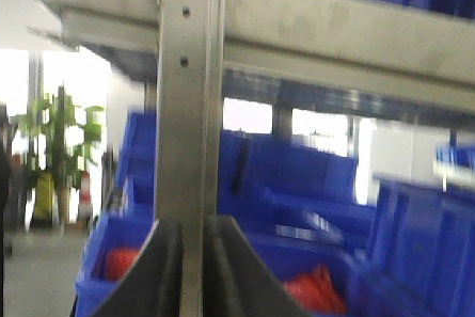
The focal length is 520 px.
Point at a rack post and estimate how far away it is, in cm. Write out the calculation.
Position in the image: (186, 49)
Opposite edges: (155, 154), (217, 156)
Size in pixels = √((217 - 155)² + (156 - 154)²) = 62 px
Physical size ≈ 6.5 cm
Depth = focal length · physical size / size in pixels = 520 · 6.5 / 62 = 54.5 cm
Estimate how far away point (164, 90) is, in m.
0.544
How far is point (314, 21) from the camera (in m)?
0.571
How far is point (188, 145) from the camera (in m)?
0.550
